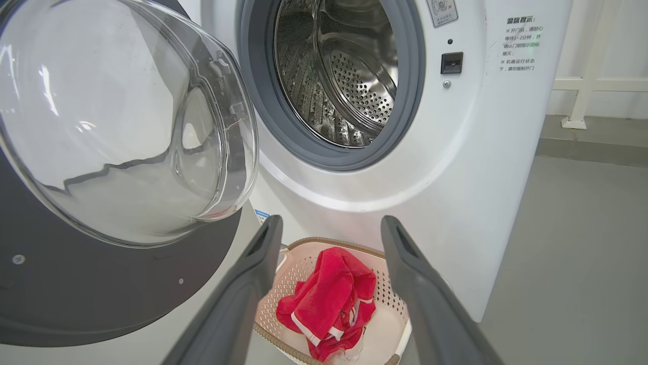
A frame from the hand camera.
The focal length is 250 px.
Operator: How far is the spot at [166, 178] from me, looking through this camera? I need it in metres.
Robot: Approximately 0.268 m.
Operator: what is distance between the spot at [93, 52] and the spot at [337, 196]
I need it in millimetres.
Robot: Approximately 409 mm.
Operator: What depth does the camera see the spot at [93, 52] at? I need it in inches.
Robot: Approximately 8.3 in.
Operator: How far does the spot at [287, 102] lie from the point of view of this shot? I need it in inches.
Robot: Approximately 22.2 in.
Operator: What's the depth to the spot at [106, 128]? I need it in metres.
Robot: Approximately 0.221 m.
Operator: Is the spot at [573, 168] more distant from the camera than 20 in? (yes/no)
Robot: Yes.
